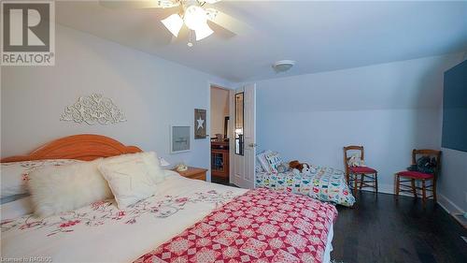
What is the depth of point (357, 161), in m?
3.719
